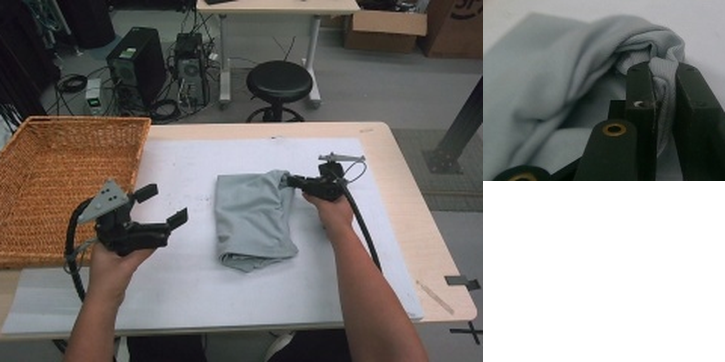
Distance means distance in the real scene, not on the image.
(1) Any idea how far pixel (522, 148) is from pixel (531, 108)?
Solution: About 1.0 inches.
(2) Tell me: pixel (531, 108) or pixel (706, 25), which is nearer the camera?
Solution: Pixel (531, 108).
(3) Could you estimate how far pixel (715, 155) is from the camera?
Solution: About 2.7 inches.
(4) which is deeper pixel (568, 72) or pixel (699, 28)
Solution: Pixel (699, 28).
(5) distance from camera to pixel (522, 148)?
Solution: About 6.0 inches.
